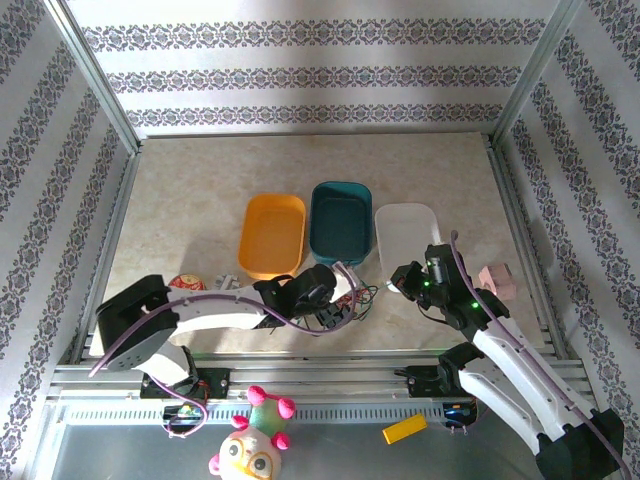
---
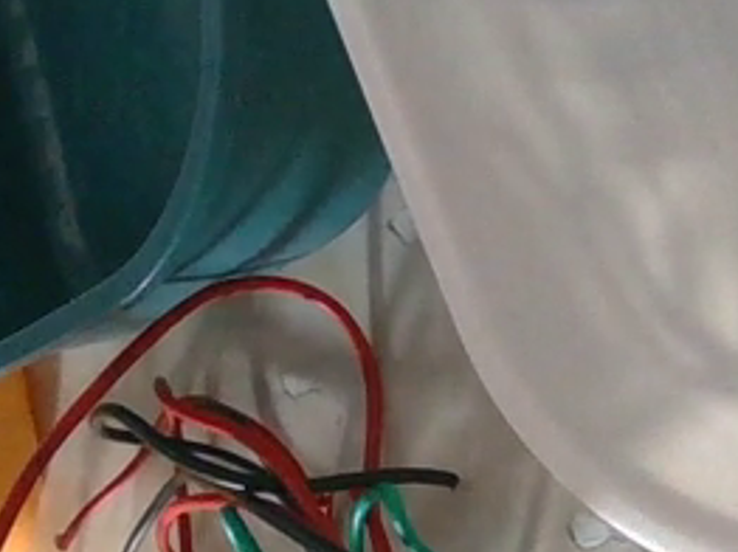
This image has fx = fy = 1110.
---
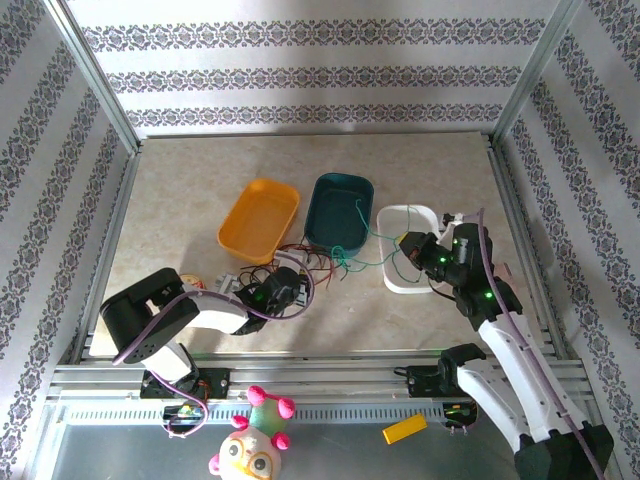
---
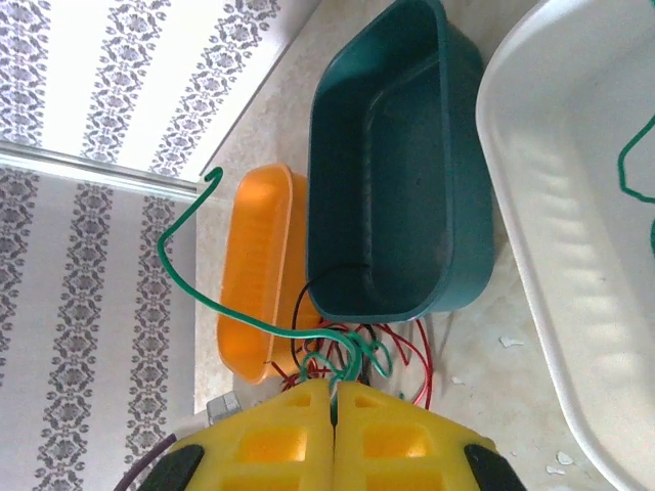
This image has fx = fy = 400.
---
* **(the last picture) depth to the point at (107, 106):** 71.4 cm
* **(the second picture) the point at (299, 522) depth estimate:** 21.0 cm
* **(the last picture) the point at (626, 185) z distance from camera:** 22.0 cm
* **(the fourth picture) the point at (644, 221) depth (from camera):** 21.2 cm
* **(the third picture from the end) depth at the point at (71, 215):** 31.3 cm
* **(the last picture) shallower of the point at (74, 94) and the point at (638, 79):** the point at (638, 79)
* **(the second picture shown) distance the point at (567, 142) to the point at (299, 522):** 9.2 cm
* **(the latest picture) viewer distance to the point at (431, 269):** 32.7 cm
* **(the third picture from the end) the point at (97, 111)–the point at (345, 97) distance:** 12.0 cm
